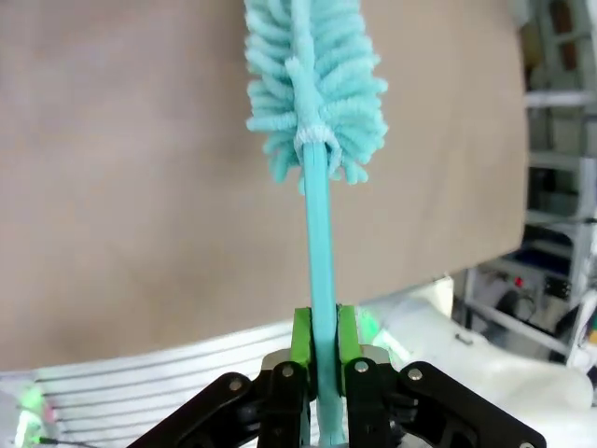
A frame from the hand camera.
Q1. How far away does pixel (152, 102) sit from the point where this was shot?
Options: 14.4 centimeters | 7.3 centimeters | 28.3 centimeters
A1. 28.3 centimeters

Q2. depth check: pixel (73, 321) beyond pixel (584, 310)?
Options: No | Yes
A2. No

Q3. Find the distance between pixel (448, 173) and the camera.
Options: 44.2 centimeters | 30.4 centimeters
A3. 44.2 centimeters

Q4. What's the camera depth reading for pixel (503, 91)?
Options: 46.3 centimeters | 21.2 centimeters | 9.7 centimeters
A4. 46.3 centimeters

Q5. Which one is closer to the lens, pixel (76, 122) or pixel (555, 49), in this image?
Options: pixel (555, 49) | pixel (76, 122)
A5. pixel (76, 122)

Q6. Give the 3D distance separating pixel (73, 321) and pixel (503, 91).
Options: 68.1 centimeters | 112.0 centimeters
A6. 68.1 centimeters

